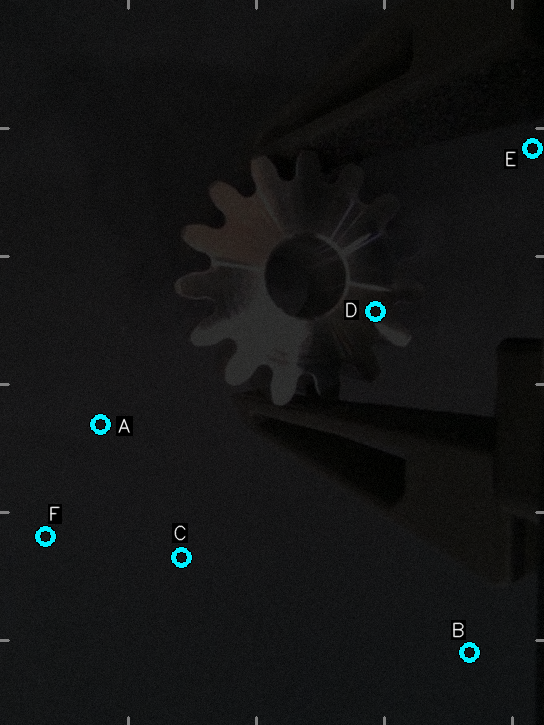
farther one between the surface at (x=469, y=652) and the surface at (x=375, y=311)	the surface at (x=469, y=652)
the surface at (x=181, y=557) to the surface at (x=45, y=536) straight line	1.7 inches
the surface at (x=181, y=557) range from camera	7.0 inches
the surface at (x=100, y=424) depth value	6.2 inches
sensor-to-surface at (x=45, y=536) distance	6.5 inches
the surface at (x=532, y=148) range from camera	6.5 inches
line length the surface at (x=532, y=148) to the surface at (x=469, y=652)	7.8 inches
